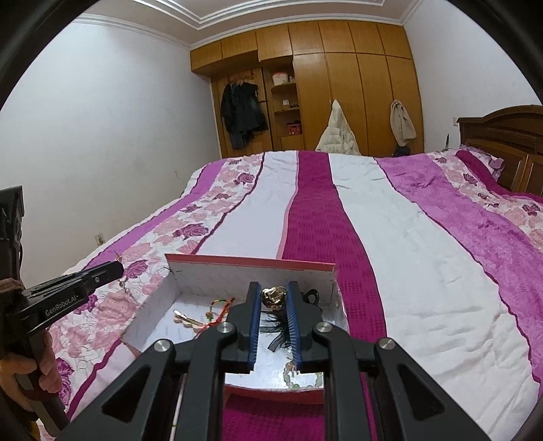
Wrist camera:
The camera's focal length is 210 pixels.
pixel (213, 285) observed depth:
0.3 meters
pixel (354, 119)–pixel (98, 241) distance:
2.9 meters
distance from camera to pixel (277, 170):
1.1 meters
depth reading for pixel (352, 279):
0.3 meters
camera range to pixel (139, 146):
1.6 meters
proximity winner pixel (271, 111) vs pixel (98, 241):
pixel (98, 241)
